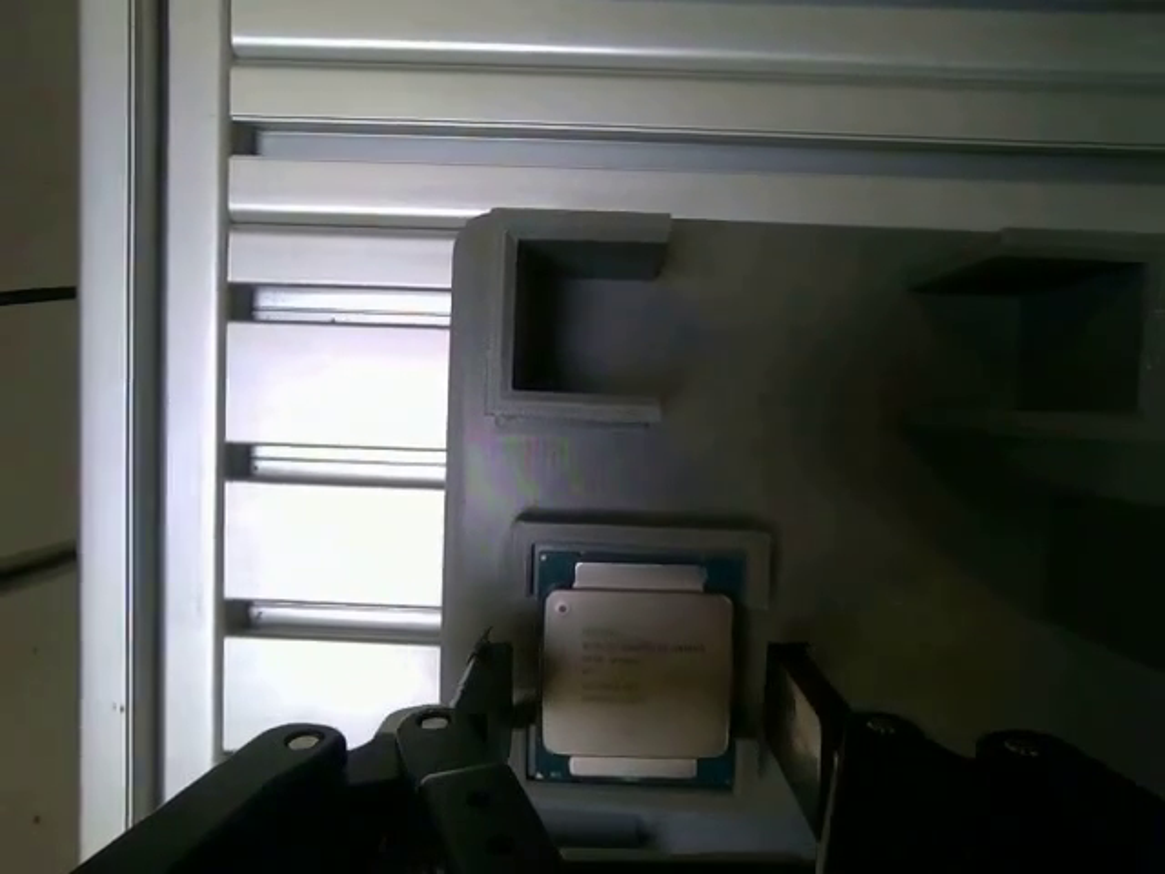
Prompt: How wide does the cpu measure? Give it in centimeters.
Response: ~4.3 centimetres

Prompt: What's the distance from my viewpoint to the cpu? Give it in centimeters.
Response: ~15.9 centimetres

